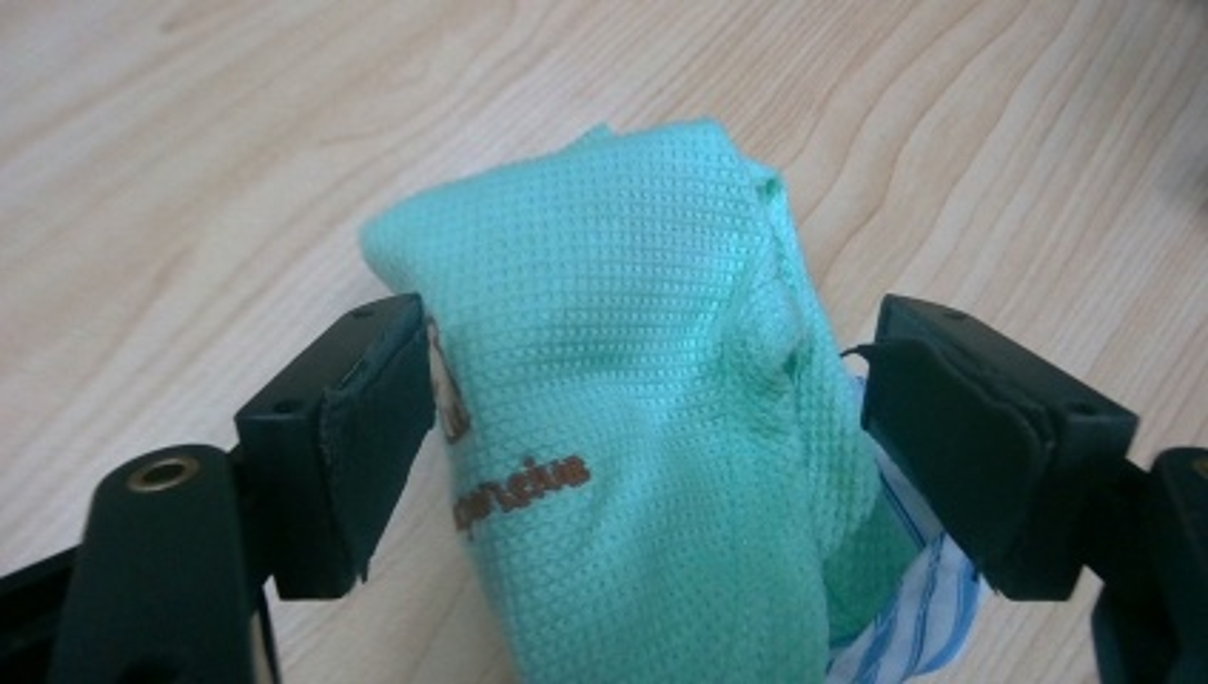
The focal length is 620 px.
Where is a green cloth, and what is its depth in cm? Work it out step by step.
Position in the image: (648, 414)
Edge pixels: (453, 519), (843, 367)
Size in pixels = √((843 - 453)² + (519 - 367)²) = 419 px
Real size ≈ 8.0 cm
Distance from the camera = focal length × real size / size in pixels = 620 × 8.0 / 419 = 11.8 cm
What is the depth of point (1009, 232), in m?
0.176
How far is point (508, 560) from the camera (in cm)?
10.0
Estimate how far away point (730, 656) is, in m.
0.100
